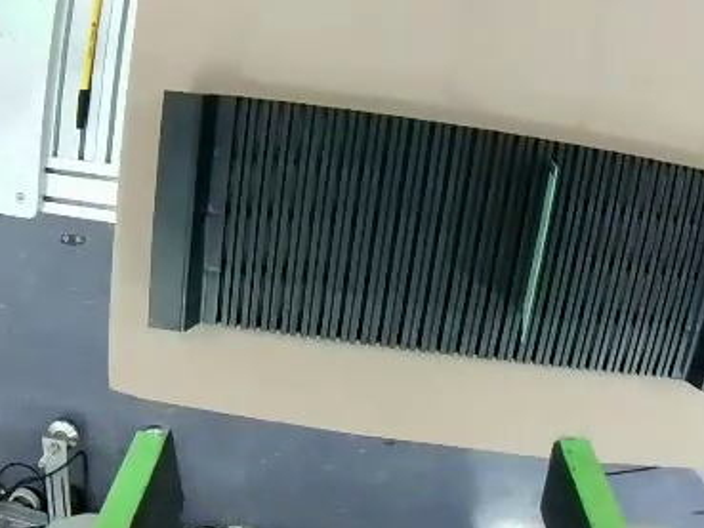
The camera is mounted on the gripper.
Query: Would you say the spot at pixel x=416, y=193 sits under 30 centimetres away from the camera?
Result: no
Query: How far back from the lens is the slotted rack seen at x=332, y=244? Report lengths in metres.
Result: 0.511 metres
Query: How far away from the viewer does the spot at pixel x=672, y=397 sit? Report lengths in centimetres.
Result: 56.5 centimetres
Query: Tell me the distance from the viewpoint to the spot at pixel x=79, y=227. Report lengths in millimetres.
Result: 1437 millimetres
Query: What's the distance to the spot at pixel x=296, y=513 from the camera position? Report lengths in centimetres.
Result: 162.3 centimetres
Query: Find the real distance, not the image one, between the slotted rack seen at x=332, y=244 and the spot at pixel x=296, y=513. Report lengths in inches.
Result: 50.7 inches
